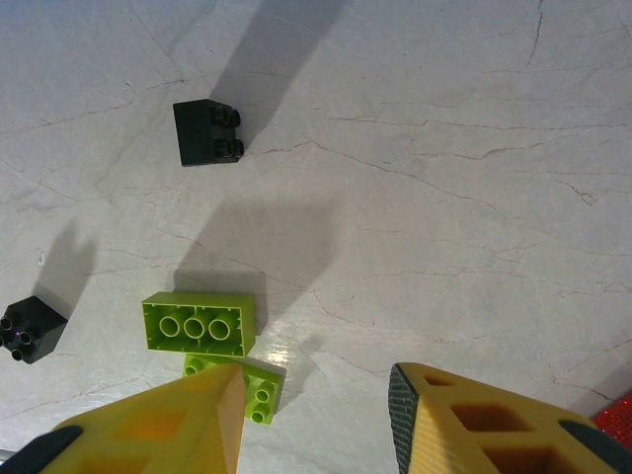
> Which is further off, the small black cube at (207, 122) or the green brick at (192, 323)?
green brick
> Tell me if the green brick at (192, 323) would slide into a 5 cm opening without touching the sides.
Yes
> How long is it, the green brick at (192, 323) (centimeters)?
6.6
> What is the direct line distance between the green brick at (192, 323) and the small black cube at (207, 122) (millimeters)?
117
